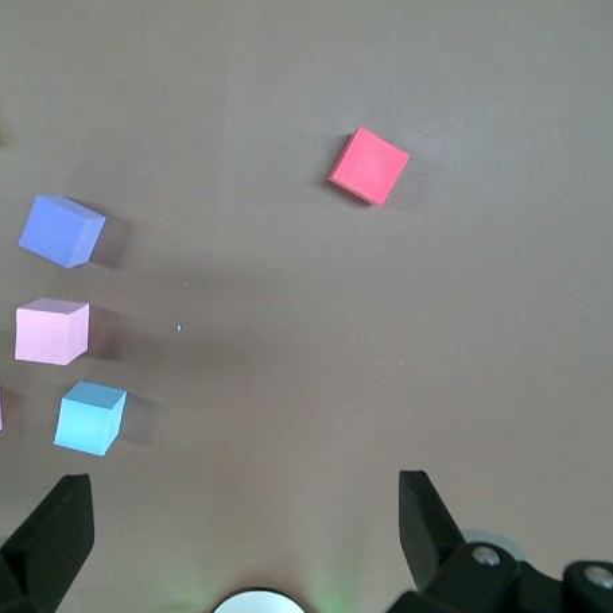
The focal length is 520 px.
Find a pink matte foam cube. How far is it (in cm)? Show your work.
Position in the image: (368, 167)
Opposite edges: (354, 193), (383, 141)
Apparent size = √((383 − 354)² + (193 − 141)²) = 60 px
Real size ≈ 6.0 cm
Depth = focal length × real size ÷ apparent size = 520 × 6.0 ÷ 60 = 52.0 cm
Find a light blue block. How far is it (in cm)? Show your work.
Position in the image: (90, 414)
Opposite edges: (83, 450), (97, 384)
Apparent size = √((97 − 83)² + (450 − 384)²) = 67 px
Real size ≈ 7.9 cm
Depth = focal length × real size ÷ apparent size = 520 × 7.9 ÷ 67 = 61.3 cm
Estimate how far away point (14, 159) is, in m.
0.608
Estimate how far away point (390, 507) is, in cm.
67.7
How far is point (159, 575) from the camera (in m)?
0.705
